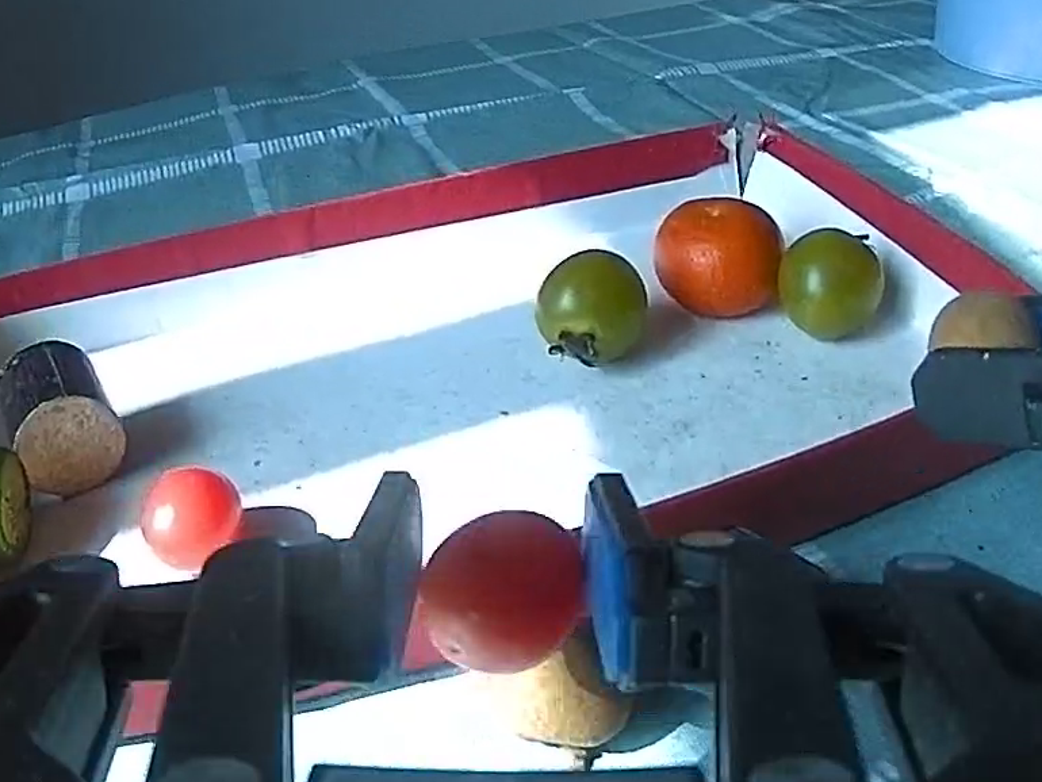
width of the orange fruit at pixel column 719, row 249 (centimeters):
4.3
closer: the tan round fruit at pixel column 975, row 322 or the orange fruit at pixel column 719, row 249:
tan round fruit
